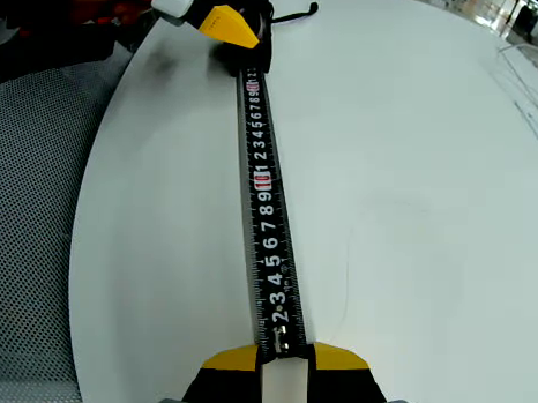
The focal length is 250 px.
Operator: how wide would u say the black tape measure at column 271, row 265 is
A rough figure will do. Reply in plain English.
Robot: Side to side, the width of the black tape measure at column 271, row 265 is about 2 cm.
